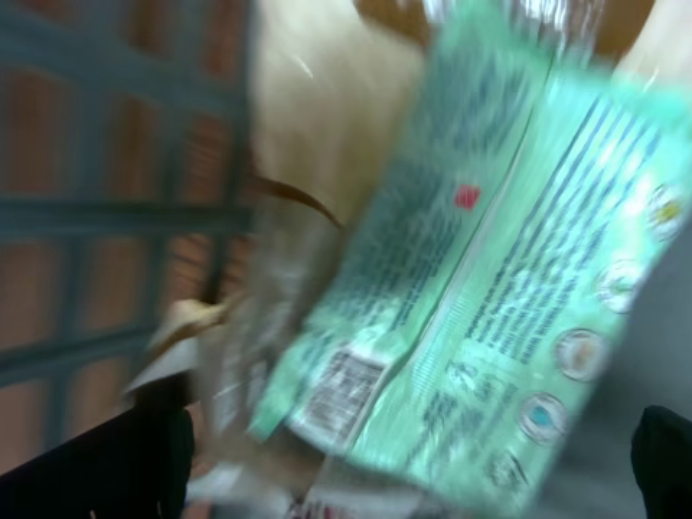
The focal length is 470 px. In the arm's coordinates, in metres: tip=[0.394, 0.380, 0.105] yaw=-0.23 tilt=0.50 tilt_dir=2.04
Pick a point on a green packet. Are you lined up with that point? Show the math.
Green packet: at (441, 365)
Spot straight below the gripper: (429, 392)
Offset right in the picture ≈ 0.004 m
Offset up in the picture ≈ 0.007 m
Picture right, in the arm's axes = (cos(yaw), sin(yaw)) = (cos(-0.23), sin(-0.23)) = (0.974, -0.228)
Picture up, in the arm's axes = (-sin(yaw), cos(yaw)) = (0.228, 0.974)
Move = offset right * picture right + offset up * picture up = 0.004 * (0.974, -0.228) + 0.007 * (0.228, 0.974) = (0.005, 0.006) m
Target = tip + move = (0.394, 0.380) + (0.005, 0.006) = (0.399, 0.386) m
Distance to move = sqrt(0.005^2 + 0.006^2) = 0.008 m
Lined up (within 0.02 m)? 0.008 < 0.02, so yes
